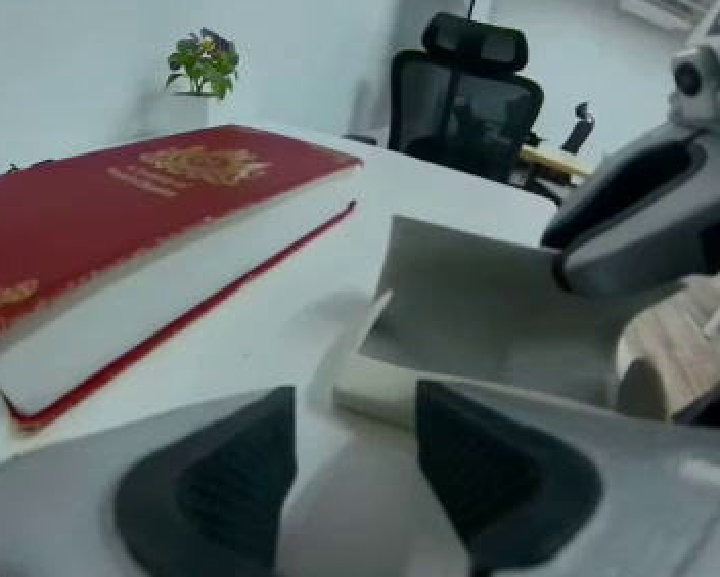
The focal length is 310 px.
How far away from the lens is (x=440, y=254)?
0.146 metres

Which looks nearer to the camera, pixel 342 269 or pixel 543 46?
pixel 342 269

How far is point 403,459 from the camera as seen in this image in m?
0.109

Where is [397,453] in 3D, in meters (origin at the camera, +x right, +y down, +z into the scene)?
(0.014, 0.061, 0.111)

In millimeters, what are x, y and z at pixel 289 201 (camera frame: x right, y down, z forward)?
(-42, -52, 176)

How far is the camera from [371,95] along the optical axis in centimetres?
101.4

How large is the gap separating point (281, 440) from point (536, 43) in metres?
4.545

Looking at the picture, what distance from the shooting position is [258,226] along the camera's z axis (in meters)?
0.160

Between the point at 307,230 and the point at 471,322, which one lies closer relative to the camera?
the point at 471,322

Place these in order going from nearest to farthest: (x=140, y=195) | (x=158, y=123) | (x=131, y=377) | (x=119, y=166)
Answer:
(x=131, y=377) < (x=140, y=195) < (x=119, y=166) < (x=158, y=123)

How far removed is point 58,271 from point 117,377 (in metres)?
0.051

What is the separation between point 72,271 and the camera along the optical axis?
0.258 feet

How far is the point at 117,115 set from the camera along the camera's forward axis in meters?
0.303

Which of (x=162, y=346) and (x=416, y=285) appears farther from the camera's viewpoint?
(x=416, y=285)

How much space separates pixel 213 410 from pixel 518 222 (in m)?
0.350

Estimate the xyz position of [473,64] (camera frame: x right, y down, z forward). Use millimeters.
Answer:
(376, -698, 796)

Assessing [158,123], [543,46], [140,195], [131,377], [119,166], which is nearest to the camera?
[131,377]

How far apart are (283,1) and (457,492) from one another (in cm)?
74.8

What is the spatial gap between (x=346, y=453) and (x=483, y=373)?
0.075m

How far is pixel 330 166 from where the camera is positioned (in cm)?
21.4

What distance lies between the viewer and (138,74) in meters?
0.296

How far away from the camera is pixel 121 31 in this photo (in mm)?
241
